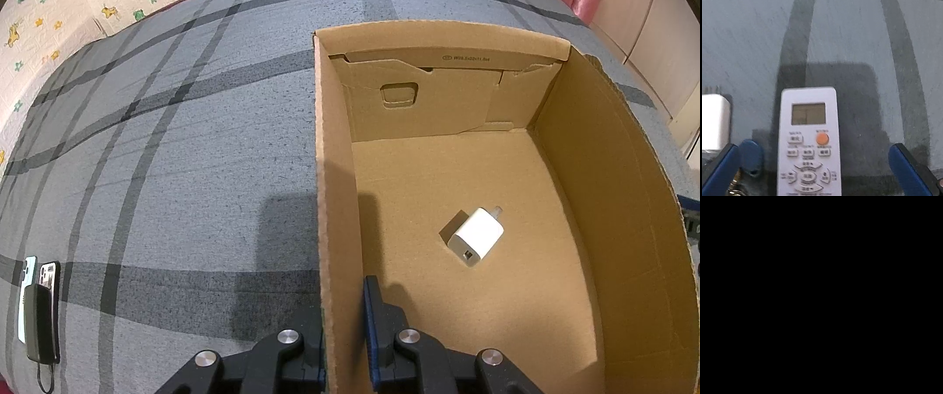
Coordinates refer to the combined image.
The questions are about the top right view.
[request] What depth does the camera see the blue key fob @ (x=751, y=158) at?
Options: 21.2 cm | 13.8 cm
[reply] 13.8 cm
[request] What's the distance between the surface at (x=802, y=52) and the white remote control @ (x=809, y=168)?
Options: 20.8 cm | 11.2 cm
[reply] 11.2 cm
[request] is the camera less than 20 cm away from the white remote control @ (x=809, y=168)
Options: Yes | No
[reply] Yes
